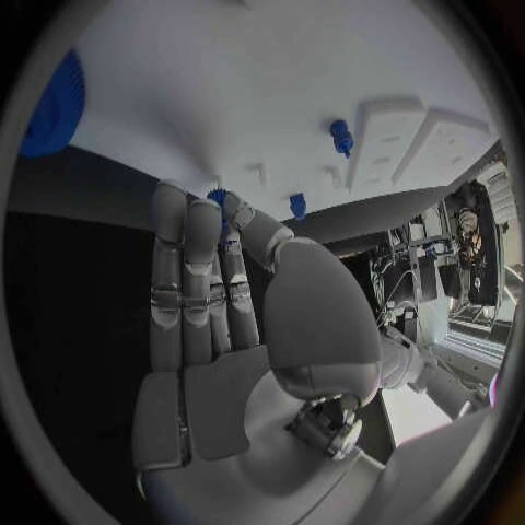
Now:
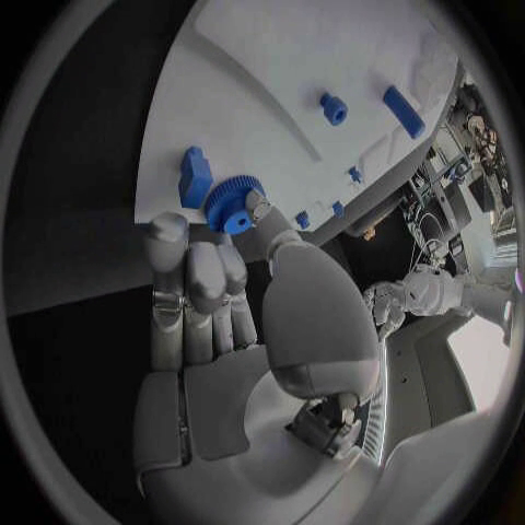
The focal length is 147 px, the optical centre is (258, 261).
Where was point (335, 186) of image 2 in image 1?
[297, 149]
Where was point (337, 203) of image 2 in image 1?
[299, 198]
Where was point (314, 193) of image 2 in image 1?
[244, 134]
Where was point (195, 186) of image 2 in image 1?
moved
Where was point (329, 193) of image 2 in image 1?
[284, 160]
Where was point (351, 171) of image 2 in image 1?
[336, 126]
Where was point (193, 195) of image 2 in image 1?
moved
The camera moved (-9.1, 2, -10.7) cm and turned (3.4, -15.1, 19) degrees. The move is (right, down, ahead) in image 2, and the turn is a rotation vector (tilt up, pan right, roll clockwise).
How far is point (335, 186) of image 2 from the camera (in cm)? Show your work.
Match in image 1: (297, 149)
Lens distortion: too large to triangulate
Depth ≈ 20.6 cm
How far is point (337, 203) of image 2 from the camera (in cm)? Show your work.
Match in image 1: (299, 198)
Lens distortion: too large to triangulate
Depth ≈ 26.7 cm
